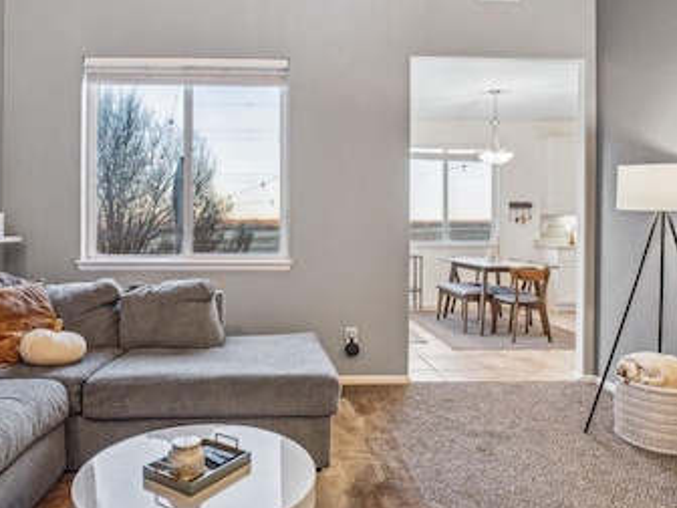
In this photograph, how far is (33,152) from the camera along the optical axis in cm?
359

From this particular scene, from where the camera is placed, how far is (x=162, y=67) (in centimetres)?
367

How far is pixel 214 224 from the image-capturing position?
392 cm

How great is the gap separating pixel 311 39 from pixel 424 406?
253cm

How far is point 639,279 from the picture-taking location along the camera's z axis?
353 cm

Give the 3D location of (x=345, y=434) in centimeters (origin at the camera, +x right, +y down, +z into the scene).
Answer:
(2, 96, 298)

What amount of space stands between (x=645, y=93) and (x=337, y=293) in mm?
2318

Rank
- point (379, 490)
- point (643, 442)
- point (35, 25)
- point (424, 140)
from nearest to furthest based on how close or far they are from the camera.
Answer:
1. point (379, 490)
2. point (643, 442)
3. point (35, 25)
4. point (424, 140)

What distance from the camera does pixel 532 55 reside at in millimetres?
3919

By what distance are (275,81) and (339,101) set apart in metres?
0.47

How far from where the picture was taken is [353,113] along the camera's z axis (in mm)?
3781

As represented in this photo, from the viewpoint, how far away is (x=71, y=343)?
2608 mm

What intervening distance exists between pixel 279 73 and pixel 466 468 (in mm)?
2702

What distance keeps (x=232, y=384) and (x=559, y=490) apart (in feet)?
4.80

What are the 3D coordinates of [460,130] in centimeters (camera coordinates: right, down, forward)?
(165, -172, 761)

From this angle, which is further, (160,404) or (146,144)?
(146,144)

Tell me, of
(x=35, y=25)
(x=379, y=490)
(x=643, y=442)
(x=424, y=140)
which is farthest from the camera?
(x=424, y=140)

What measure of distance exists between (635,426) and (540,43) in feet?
8.44

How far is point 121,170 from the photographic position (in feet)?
12.5

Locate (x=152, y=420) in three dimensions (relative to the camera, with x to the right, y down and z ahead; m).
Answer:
(-0.85, 0.74, 2.44)

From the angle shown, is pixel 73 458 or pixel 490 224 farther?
pixel 490 224

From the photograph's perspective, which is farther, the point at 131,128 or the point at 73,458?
the point at 131,128

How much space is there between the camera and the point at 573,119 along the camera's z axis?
7542 millimetres
